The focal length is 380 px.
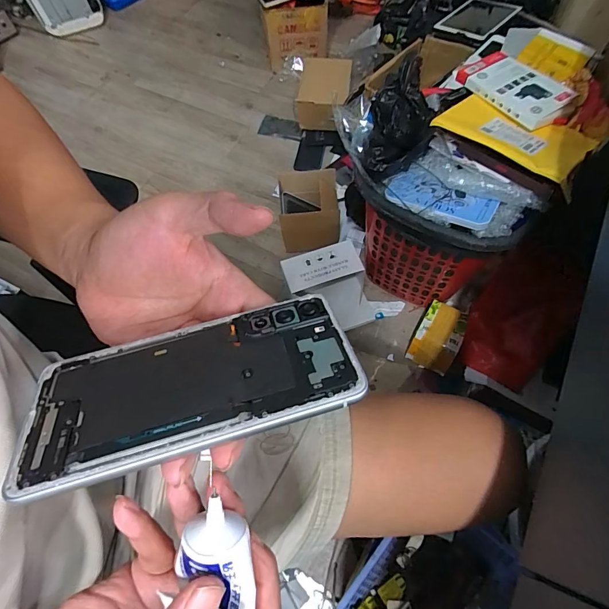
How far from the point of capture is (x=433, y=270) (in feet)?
2.49

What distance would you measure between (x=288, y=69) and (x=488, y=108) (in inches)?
33.21

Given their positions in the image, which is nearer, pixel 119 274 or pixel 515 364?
pixel 119 274

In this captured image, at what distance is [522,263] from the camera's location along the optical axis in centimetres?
73.7

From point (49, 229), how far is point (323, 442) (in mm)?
271

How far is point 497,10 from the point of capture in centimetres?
117.1

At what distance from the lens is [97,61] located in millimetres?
1425

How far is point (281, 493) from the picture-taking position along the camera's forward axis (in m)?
0.33

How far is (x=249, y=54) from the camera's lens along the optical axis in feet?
4.60

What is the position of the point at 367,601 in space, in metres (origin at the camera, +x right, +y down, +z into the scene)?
(0.087, 0.409, 0.522)

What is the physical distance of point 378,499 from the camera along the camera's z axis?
0.33 metres

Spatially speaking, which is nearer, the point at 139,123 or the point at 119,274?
the point at 119,274

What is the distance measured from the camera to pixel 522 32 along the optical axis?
2.606 feet

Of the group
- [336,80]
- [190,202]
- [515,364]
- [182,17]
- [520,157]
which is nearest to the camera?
[190,202]

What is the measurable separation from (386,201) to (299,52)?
37.12 inches

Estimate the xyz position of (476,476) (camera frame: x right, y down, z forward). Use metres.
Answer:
(0.149, 0.149, 0.328)

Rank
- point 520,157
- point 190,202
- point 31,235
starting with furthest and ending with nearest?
point 520,157, point 31,235, point 190,202

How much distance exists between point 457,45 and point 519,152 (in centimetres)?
63.1

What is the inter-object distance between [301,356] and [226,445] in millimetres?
52

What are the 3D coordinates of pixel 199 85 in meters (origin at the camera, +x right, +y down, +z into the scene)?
(-0.372, -0.774, 1.343)

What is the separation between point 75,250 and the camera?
241 millimetres

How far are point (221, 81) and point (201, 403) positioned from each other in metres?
1.45

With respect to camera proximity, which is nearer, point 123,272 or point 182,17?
point 123,272
